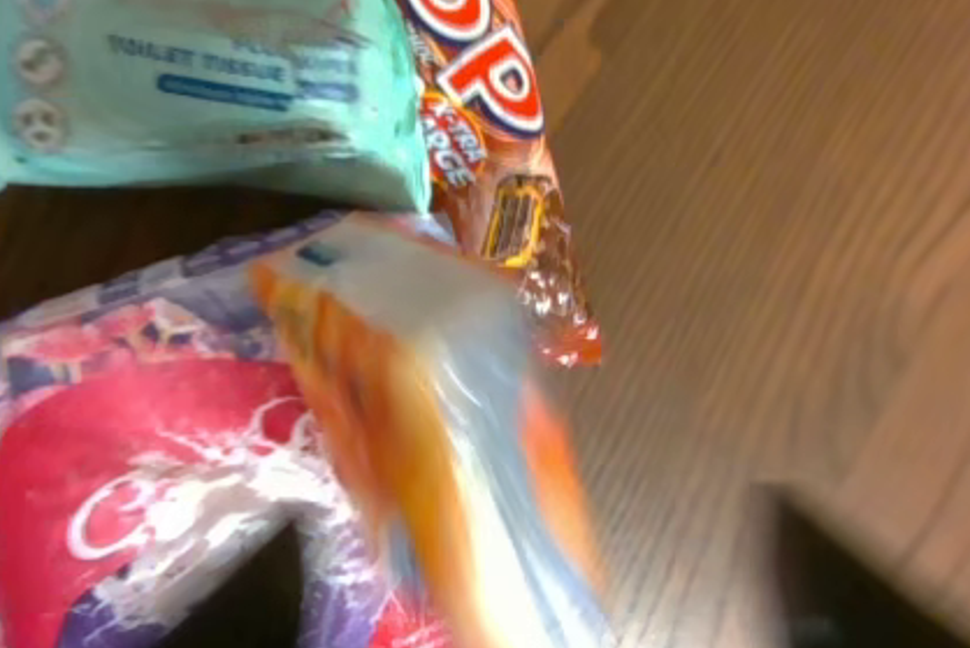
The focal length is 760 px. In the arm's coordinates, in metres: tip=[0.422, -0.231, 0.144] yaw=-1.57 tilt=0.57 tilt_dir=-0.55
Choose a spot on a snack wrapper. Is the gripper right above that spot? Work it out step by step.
Snack wrapper: pixel (105, 430)
Where the gripper would land: (369, 416)
Offset right in the picture ≈ -0.064 m
Offset up in the picture ≈ 0.006 m
Picture right, in the arm's axes = (cos(yaw), sin(yaw)) = (cos(-1.57), sin(-1.57)) = (0.001, -1.000)
Picture up, in the arm's axes = (-sin(yaw), cos(yaw)) = (1.000, 0.001)
Move = offset right · picture right + offset up · picture up = -0.064 · (0.001, -1.000) + 0.006 · (1.000, 0.001) = (0.006, 0.064) m
New position = tip + move = (0.422, -0.231) + (0.006, 0.064) = (0.428, -0.167) m
Distance to move = √(0.006² + 0.064²) = 0.064 m
Lined up (within 0.02 m)? 0.064 ≥ 0.02, so no
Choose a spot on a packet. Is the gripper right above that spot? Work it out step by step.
Packet: pixel (142, 70)
Where the gripper would land: (369, 416)
Offset right in the picture ≈ -0.062 m
Offset up in the picture ≈ 0.092 m
Picture right, in the arm's axes = (cos(yaw), sin(yaw)) = (cos(-1.57), sin(-1.57)) = (0.001, -1.000)
Picture up, in the arm's axes = (-sin(yaw), cos(yaw)) = (1.000, 0.001)
Move = offset right · picture right + offset up · picture up = -0.062 · (0.001, -1.000) + 0.092 · (1.000, 0.001) = (0.092, 0.062) m
New position = tip + move = (0.422, -0.231) + (0.092, 0.062) = (0.514, -0.169) m
Distance to move = √(0.092² + 0.062²) = 0.111 m
Lined up (within 0.02 m)? 0.111 ≥ 0.02, so no
